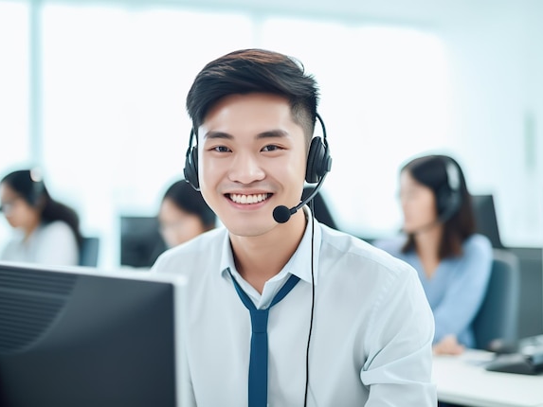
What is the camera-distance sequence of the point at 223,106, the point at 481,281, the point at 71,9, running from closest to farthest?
1. the point at 223,106
2. the point at 481,281
3. the point at 71,9

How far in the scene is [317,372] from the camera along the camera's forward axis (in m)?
1.19

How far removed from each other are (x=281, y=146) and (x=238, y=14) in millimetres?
4076

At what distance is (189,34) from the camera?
4849 mm

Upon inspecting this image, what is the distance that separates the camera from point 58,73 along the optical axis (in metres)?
4.71

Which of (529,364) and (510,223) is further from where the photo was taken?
(510,223)

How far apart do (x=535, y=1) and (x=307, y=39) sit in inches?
73.0

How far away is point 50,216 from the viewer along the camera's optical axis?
306 centimetres

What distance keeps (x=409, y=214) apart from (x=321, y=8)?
315 cm

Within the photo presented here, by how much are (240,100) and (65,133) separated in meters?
3.89

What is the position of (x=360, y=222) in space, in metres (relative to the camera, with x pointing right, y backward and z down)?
(0.77, -5.37, 0.17)

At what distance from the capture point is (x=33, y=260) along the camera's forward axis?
2948 millimetres

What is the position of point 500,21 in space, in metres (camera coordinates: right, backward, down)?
(1.92, -5.22, -1.53)

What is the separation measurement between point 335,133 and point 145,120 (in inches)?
61.6

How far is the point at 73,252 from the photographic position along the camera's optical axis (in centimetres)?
297

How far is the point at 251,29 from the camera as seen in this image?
16.6 feet

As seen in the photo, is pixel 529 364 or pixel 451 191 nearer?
pixel 529 364

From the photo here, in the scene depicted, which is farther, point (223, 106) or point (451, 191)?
point (451, 191)

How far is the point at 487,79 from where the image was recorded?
5371mm

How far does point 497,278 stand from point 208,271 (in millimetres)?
1317

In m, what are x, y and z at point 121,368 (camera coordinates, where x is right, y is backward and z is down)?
(-0.16, -0.67, 0.18)

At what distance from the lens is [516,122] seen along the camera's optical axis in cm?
519

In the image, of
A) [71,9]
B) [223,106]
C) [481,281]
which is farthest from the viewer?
[71,9]
